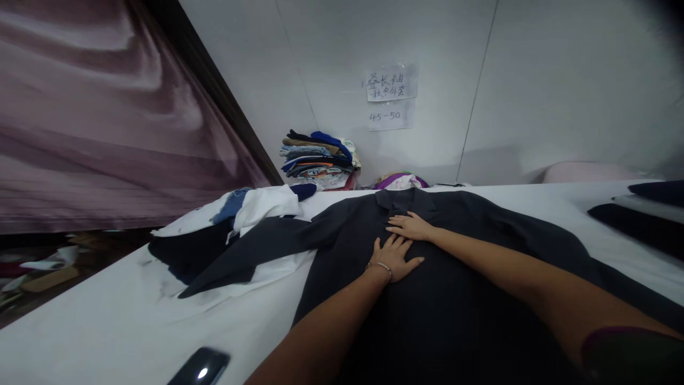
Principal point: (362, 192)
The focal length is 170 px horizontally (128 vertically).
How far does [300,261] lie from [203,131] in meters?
1.574

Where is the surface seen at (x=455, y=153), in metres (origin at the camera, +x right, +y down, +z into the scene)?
(0.697, -0.391, 1.248)

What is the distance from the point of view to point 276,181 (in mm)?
1847

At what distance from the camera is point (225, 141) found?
4.724 feet

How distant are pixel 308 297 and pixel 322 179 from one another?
0.831 metres

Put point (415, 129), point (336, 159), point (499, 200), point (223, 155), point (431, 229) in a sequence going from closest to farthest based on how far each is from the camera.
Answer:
point (431, 229) < point (499, 200) < point (336, 159) < point (415, 129) < point (223, 155)

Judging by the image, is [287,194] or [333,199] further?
[333,199]

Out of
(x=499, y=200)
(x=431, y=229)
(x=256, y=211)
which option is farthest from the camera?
(x=499, y=200)

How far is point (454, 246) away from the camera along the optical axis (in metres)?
0.350

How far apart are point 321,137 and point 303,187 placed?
1.841ft

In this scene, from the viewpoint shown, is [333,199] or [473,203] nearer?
[473,203]

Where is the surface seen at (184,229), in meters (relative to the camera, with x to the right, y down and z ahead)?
(-0.567, 0.155, 0.527)

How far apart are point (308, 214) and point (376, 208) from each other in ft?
0.893

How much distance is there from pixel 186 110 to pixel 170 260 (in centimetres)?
133.9

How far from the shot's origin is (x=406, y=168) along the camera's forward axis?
135.3 cm

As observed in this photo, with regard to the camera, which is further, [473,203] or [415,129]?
[415,129]

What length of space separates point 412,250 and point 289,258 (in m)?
0.330

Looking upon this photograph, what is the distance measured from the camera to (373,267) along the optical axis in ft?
1.186

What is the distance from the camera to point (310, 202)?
0.744 meters

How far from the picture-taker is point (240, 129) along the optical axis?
155.9 cm

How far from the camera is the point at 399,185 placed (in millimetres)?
1219

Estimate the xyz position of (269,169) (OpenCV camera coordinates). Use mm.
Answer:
(-997, -328, 1777)

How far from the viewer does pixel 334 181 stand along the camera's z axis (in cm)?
104.3
